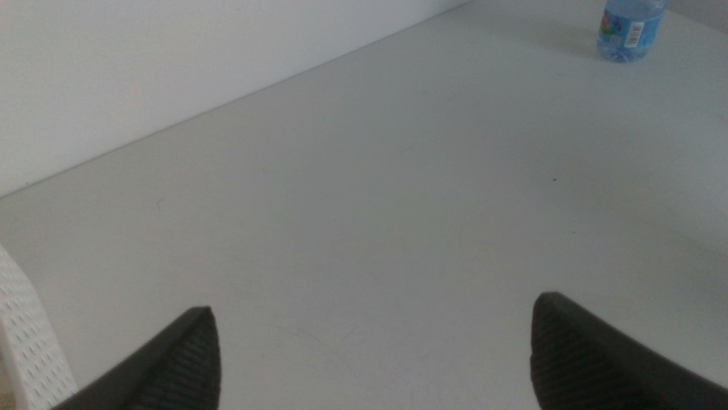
Prompt: If the gripper moves 300 mm in the direction it points, is it still short of the white perforated plastic basket at [34, 359], or not?
Response: no

Prompt: The white perforated plastic basket at [34, 359], left or right of the fingertips, and how much? No need to be exact. Reply in plain English.
Response: 238 mm left, approximately.

Prompt: As viewed from the wrist camera, by how much is the white perforated plastic basket at [34, 359] above or below the gripper's line? No need to be exact. Reply in plain English.
Response: Estimate: 161 mm down.

